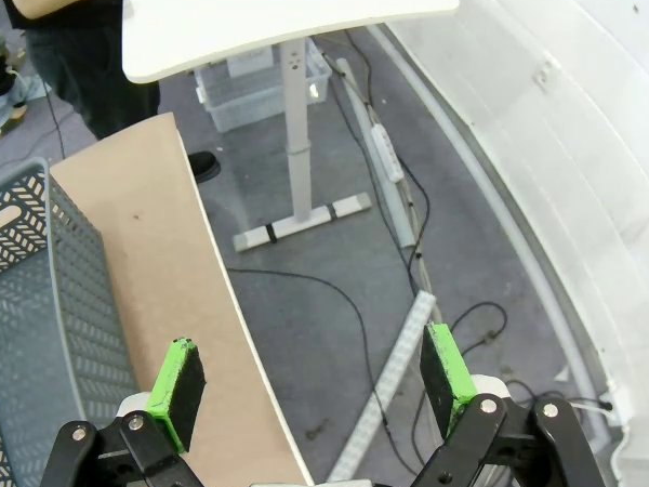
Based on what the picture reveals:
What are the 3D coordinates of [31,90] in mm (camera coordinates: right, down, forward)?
(-1658, -889, 1676)

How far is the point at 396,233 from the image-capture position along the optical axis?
4.533 ft

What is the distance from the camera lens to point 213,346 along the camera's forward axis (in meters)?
0.347

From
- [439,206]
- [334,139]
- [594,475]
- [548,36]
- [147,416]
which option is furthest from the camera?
[334,139]

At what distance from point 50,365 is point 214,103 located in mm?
1413

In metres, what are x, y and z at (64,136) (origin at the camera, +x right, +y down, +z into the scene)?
(-1.245, -0.522, 1.557)

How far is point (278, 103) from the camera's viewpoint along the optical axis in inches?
60.50

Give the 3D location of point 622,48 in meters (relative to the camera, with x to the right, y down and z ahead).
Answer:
(0.720, -0.478, 0.666)

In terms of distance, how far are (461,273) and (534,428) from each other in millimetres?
1306

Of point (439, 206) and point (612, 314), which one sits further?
point (439, 206)

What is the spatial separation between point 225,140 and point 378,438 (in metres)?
1.249

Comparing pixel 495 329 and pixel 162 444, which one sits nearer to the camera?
pixel 162 444

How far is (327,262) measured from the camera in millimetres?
1337

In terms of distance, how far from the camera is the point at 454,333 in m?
1.228

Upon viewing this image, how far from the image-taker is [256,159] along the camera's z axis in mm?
1505

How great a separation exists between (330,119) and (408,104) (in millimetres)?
356

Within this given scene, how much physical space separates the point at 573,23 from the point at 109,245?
44.97 inches

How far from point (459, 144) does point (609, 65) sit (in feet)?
2.682

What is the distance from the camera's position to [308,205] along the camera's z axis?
126.5cm

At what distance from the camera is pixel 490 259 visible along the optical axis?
1.340m

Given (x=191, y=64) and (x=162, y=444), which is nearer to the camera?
(x=162, y=444)

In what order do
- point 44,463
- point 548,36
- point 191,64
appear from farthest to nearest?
point 548,36 → point 191,64 → point 44,463

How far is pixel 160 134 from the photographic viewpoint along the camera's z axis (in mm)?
447
